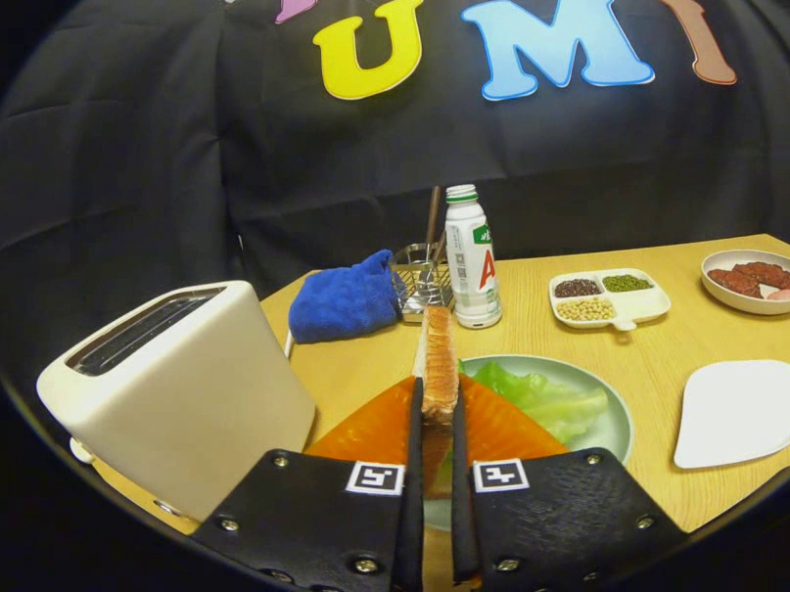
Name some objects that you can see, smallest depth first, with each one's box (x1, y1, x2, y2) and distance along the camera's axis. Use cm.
light green plate: [424, 354, 633, 530], 17.6 cm
green lettuce: [474, 361, 608, 444], 19.7 cm
white divided tray: [548, 268, 672, 331], 35.9 cm
white bottle: [445, 184, 501, 329], 38.3 cm
blue towel: [289, 250, 399, 343], 44.1 cm
red beans: [554, 279, 601, 297], 45.8 cm
metal wire basket: [392, 243, 454, 323], 46.3 cm

